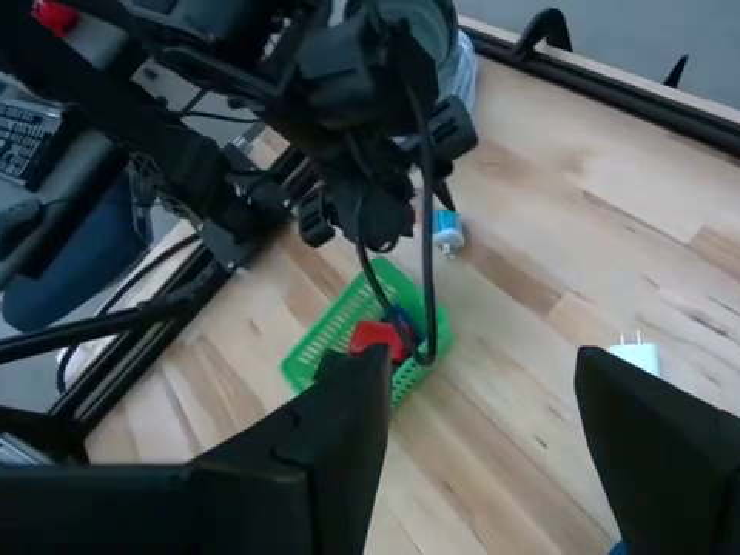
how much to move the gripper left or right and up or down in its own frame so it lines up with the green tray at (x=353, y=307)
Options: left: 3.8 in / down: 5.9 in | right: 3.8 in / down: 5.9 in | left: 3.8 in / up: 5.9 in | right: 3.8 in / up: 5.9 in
left: 3.8 in / down: 5.9 in
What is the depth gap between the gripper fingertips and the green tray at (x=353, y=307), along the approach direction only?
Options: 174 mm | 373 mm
373 mm
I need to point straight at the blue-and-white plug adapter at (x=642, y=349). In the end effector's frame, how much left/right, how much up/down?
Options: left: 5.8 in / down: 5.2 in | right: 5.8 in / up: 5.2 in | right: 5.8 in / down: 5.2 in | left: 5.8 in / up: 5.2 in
right: 5.8 in / down: 5.2 in
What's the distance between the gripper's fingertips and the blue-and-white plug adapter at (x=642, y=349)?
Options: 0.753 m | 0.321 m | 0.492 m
0.321 m
